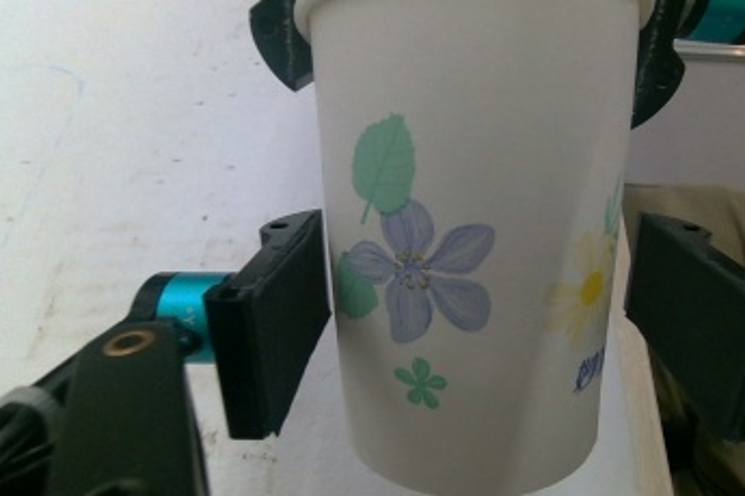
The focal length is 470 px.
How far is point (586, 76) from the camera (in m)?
0.075
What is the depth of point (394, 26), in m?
0.073
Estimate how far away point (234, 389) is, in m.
0.075
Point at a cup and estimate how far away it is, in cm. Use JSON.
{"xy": [476, 70], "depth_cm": 7.1}
